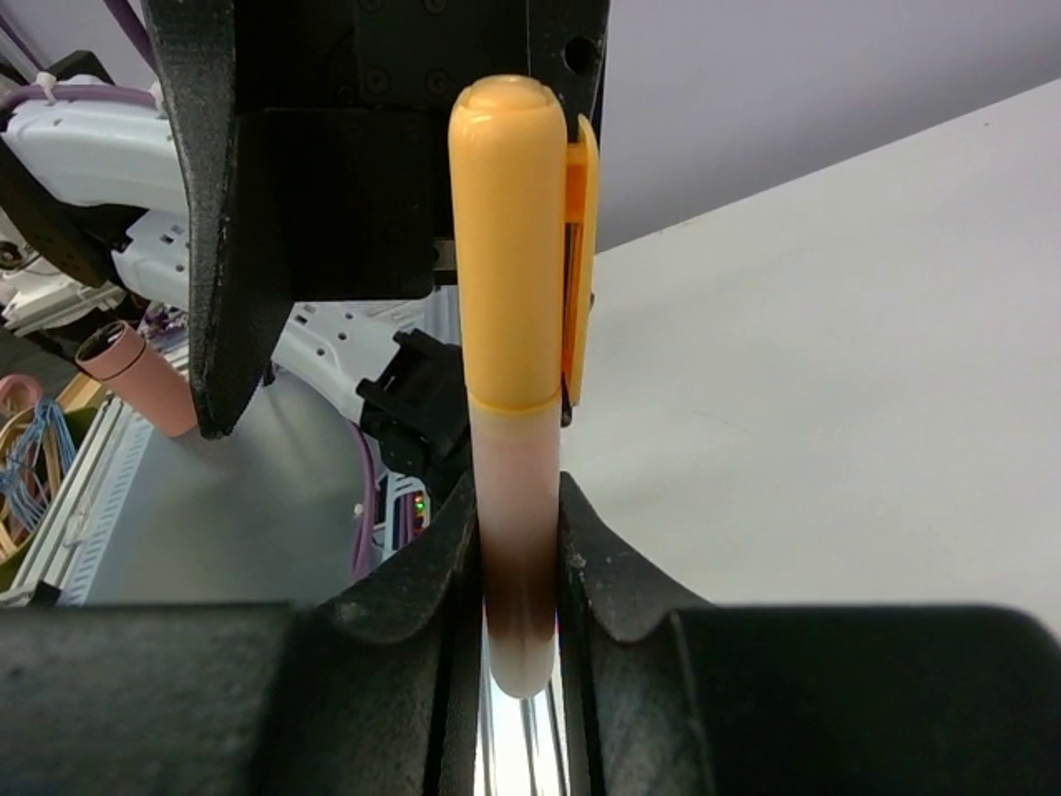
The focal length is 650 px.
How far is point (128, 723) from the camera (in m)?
0.03
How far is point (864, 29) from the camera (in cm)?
62.0
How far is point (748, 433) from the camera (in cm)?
49.1
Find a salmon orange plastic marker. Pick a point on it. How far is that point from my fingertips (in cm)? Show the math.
Where the fingertips would meet: pixel (519, 490), depth ~ 14.9 cm
Salmon orange plastic marker: pixel (506, 123), depth ~ 7.2 cm
Forward = object depth - fingertip depth = 7.2 - 14.9 = -7.7 cm
Right of the fingertips ~ 0.0 cm
Down from the fingertips ~ -5.1 cm
Total distance = sqrt(forward**2 + right**2 + down**2) = sqrt((-7.7)**2 + 0.0**2 + (-5.1)**2) = 9.2 cm
